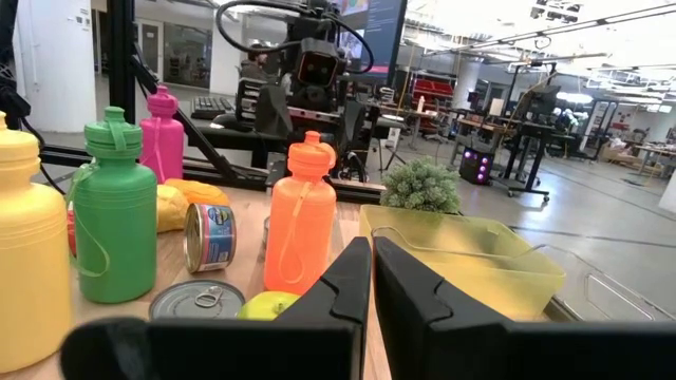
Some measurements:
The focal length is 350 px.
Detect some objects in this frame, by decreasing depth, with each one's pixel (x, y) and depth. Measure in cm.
- black computer monitor: [473, 97], 534.3 cm
- black computer tower: [475, 166], 472.4 cm
- black computer monitor: [543, 100], 433.0 cm
- black keyboard: [208, 108], 113.6 cm
- black computer monitor: [379, 22], 101.8 cm
- pink bottle: [163, 136], 58.9 cm
- green potted plant: [423, 185], 58.2 cm
- yellow plastic bin: [527, 274], 43.4 cm
- tin can: [210, 234], 39.9 cm
- tin can: [199, 299], 34.0 cm
- green bottle: [113, 196], 31.5 cm
- yellow bottle: [36, 317], 26.5 cm

